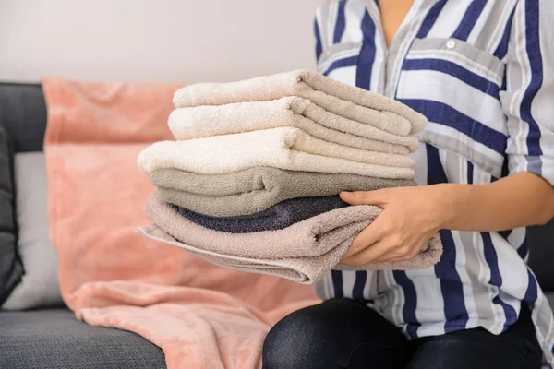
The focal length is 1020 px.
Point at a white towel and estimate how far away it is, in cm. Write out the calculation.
Position in the image: (268, 155)
Edges: (140, 152), (406, 158)
Apparent size = sqrt((406 - 140)^2 + (158 - 152)^2) = 266 px
Real size ≈ 32.7 cm
Depth = focal length * real size / apparent size = 1020 * 32.7 / 266 = 125.4 cm
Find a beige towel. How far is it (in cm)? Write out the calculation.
Position in the image: (281, 246)
Edges: (139, 230), (441, 252)
Apparent size = sqrt((441 - 139)^2 + (252 - 230)^2) = 303 px
Real size ≈ 37.0 cm
Depth = focal length * real size / apparent size = 1020 * 37.0 / 303 = 124.6 cm
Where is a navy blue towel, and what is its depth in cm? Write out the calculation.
Position in the image: (268, 216)
Edges: (183, 216), (347, 205)
Apparent size = sqrt((347 - 183)^2 + (216 - 205)^2) = 164 px
Real size ≈ 20.2 cm
Depth = focal length * real size / apparent size = 1020 * 20.2 / 164 = 125.6 cm
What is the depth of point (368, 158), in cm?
129.8
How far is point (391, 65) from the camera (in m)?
1.546
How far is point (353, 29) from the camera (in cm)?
162.8
